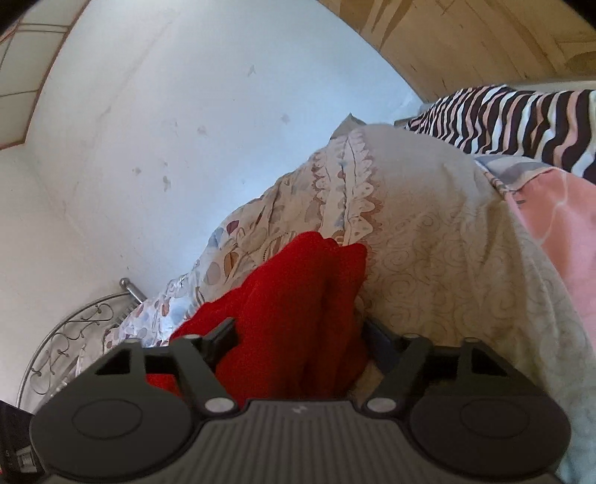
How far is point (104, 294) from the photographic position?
1.725m

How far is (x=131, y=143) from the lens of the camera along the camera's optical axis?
1447mm

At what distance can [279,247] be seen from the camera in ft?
1.566

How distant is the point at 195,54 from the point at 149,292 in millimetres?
1749

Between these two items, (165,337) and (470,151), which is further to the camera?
(165,337)

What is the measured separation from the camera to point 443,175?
0.254m

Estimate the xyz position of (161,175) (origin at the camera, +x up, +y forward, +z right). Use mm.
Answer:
(525, 1528, -885)

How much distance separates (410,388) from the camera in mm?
62

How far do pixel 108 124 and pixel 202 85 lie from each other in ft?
2.585

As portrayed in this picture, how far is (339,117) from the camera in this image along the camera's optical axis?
4.163ft

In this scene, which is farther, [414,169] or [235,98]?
[235,98]

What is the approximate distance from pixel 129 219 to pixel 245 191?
0.946 meters

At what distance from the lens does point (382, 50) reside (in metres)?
1.005

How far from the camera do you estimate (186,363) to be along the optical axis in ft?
0.236

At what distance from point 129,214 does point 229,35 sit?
53.28 inches

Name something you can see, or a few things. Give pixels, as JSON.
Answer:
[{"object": "striped cloth", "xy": [522, 115]}]

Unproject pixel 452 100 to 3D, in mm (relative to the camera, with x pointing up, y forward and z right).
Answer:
(297, 397, 282)

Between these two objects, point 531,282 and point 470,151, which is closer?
point 531,282
